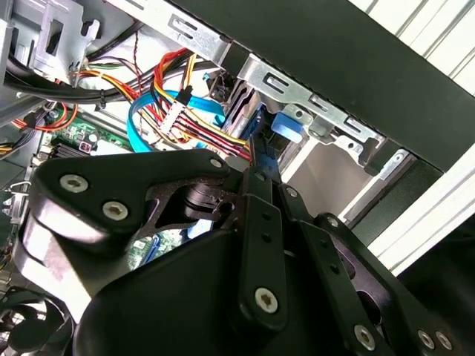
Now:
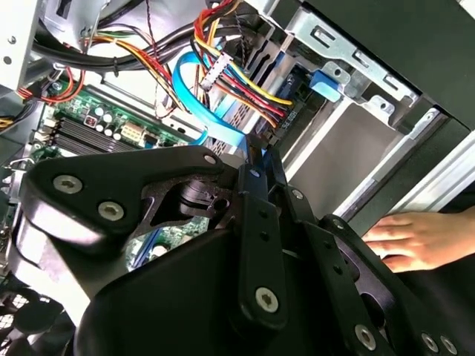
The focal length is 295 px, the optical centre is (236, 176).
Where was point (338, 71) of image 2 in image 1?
[299, 113]
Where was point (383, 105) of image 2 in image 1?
[350, 145]
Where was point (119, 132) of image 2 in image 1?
hidden
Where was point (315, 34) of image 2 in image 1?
[268, 81]
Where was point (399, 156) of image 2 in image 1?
[370, 196]
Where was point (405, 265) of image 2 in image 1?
hidden
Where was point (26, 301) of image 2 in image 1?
[23, 318]
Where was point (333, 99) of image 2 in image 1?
[297, 141]
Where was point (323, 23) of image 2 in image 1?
[275, 70]
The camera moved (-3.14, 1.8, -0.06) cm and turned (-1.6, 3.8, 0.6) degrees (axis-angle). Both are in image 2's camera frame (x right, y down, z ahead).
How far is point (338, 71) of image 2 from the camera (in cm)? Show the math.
Same point in image 1: (299, 113)
Lens distortion: small
Corrected for the turn = (299, 113) rotated by (1.6, -3.8, -0.6) degrees = (278, 105)
Parallax in x = 278 − 338 = -60 px
Pixels from centre = 278 − 236 = 42 px
Depth = (focal length × move right − pixels from centre × move ahead) ÷ parallax = (295 × (-3.14) − 42 × (-0.06)) ÷ (-60) = (-926.3 − (-2.52)) ÷ (-60) = -923.78 ÷ (-60) = 15.4 cm
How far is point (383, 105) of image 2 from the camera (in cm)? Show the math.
Same point in image 1: (350, 145)
Lens distortion: small
Corrected for the turn = (350, 145) rotated by (1.6, -3.8, -0.6) degrees = (328, 136)
Parallax in x = 328 − 383 = -55 px
Pixels from centre = 328 − 236 = 92 px
Depth = (focal length × move right − pixels from centre × move ahead) ÷ parallax = (295 × (-3.14) − 92 × (-0.06)) ÷ (-55) = (-926.3 − (-5.52)) ÷ (-55) = -920.78 ÷ (-55) = 16.7 cm
